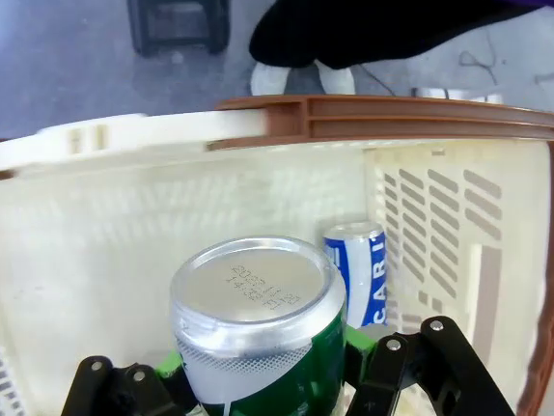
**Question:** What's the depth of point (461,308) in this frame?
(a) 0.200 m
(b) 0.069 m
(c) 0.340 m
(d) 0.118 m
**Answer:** a

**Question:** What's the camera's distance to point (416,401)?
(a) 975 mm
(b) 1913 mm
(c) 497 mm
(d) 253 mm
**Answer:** d

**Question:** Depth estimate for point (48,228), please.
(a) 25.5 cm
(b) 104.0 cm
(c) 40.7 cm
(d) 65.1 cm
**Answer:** a

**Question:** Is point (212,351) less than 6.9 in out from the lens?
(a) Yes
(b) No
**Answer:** a

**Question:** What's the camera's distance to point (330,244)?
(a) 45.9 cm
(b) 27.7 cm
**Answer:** b

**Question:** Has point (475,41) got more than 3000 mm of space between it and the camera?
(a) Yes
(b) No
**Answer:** b

